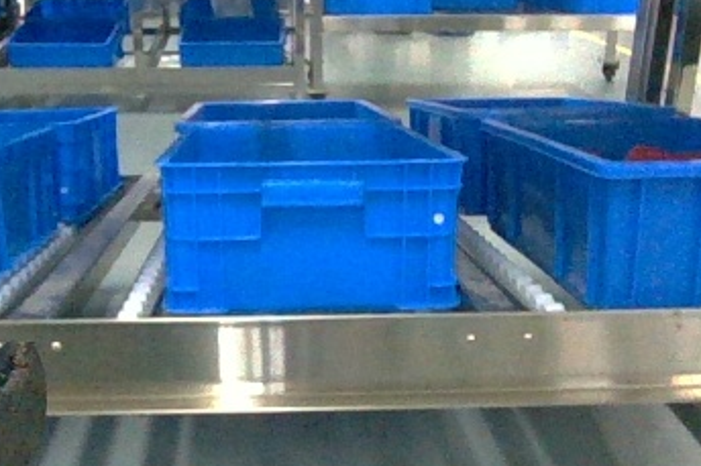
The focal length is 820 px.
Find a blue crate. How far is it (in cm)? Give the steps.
Location: (298, 214)
Edges: (165, 219), (454, 213)
Size in pixels = sqrt((454 - 165)**2 + (219 - 213)**2) = 289 px
True size ~ 29.6 cm
Depth = focal length * true size / size in pixels = 820 * 29.6 / 289 = 84.0 cm
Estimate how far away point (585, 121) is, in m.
1.239
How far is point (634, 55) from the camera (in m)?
1.494
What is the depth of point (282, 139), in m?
1.214
